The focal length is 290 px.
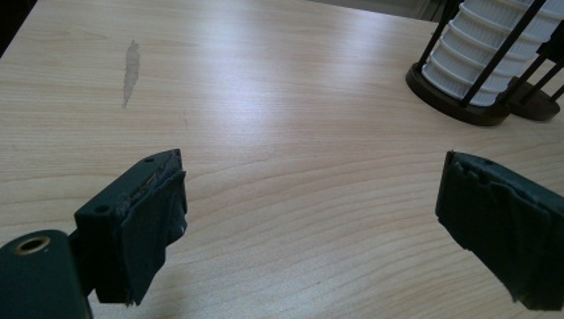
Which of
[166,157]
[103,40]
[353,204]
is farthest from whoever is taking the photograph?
[103,40]

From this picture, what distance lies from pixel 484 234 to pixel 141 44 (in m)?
0.260

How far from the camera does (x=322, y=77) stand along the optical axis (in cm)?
27.1

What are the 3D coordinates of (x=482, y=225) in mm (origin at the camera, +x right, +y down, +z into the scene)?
(53, 17, 76)

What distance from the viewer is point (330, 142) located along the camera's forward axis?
0.657ft

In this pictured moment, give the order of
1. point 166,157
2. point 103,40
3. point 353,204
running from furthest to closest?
1. point 103,40
2. point 353,204
3. point 166,157

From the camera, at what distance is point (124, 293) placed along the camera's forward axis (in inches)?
2.54

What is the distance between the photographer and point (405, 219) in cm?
16.4

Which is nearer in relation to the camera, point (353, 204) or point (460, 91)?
point (353, 204)

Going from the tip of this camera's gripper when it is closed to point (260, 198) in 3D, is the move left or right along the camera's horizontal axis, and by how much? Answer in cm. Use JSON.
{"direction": "left", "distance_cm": 2.1}

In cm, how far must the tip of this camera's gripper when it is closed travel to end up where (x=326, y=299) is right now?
5.3

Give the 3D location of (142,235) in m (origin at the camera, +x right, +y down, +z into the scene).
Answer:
(-0.033, 0.018, 0.069)

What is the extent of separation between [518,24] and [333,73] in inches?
5.76

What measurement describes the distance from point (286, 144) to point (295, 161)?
1.6 centimetres

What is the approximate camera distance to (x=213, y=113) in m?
0.194

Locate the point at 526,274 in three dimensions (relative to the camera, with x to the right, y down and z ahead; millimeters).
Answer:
(55, 26, 64)

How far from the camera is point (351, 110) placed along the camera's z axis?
0.785 feet

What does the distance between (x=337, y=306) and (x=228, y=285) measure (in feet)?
0.151

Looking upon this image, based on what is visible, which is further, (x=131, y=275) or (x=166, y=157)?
(x=166, y=157)

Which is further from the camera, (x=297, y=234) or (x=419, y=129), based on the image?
(x=419, y=129)

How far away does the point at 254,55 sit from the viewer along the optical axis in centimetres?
27.1

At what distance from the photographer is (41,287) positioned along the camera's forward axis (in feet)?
0.155

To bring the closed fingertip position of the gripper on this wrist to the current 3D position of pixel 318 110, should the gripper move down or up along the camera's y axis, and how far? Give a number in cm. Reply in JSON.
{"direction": "up", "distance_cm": 4.6}

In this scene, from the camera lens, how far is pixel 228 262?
0.123 metres

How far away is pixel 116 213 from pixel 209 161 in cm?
10.3

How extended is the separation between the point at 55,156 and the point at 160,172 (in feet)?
0.325

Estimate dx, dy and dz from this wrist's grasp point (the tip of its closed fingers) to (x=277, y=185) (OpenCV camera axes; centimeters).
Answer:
(-1.2, 0.7, 4.7)
